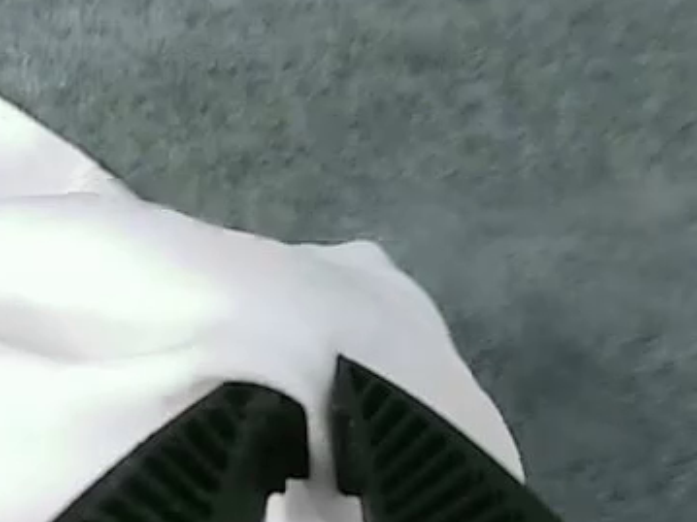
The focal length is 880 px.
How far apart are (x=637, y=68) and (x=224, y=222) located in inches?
5.75

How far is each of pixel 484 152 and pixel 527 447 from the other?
3.82 inches

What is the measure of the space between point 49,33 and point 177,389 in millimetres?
194

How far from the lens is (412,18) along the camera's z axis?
11.73 inches

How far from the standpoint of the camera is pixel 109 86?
293 millimetres

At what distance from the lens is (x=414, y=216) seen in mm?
289

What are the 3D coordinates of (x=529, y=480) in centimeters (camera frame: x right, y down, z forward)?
(5.8, 7.0, 28.1)

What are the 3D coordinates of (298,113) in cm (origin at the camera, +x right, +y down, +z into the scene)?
(-1.7, -4.9, 29.4)

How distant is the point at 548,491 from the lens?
0.920 feet

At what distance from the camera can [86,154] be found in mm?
289

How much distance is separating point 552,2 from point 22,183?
184 millimetres

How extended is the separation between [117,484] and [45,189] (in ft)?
0.66

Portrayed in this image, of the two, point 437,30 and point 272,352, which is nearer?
point 272,352

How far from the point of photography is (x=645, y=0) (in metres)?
0.30

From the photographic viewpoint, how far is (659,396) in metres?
0.28

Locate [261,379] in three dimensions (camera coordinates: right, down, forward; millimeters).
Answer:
(-13, 18, 134)

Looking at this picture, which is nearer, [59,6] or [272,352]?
[272,352]

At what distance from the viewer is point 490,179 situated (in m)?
0.29

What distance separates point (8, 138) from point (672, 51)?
22.0 centimetres

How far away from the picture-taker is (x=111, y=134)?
29.0 cm
